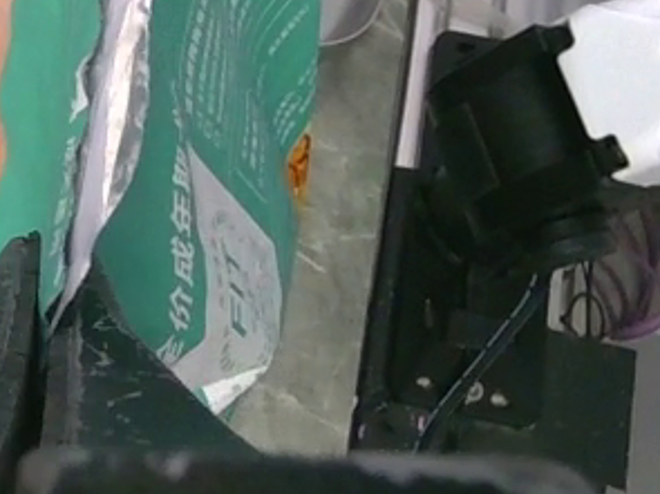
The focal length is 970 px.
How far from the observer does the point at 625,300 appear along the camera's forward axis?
20.59 inches

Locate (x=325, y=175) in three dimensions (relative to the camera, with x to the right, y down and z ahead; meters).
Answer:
(-0.004, -0.038, 0.515)

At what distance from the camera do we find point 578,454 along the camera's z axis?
496 millimetres

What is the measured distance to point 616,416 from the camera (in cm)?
50.6

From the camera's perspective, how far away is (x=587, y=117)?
36.9 centimetres

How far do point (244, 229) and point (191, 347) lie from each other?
0.149ft

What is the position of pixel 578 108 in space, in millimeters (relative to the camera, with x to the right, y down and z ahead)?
(86, -51, 372)

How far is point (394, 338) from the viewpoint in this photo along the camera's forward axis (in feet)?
1.608

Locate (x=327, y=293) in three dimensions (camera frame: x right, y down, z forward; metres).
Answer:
(-0.003, 0.023, 0.498)

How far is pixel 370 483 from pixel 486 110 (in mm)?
365

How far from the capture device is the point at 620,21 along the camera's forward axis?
1.177ft

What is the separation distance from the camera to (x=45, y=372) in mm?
96

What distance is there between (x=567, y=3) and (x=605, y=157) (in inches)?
9.13

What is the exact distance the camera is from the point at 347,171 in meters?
0.518

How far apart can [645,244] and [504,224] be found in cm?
16.5

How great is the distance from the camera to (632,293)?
52.4 cm
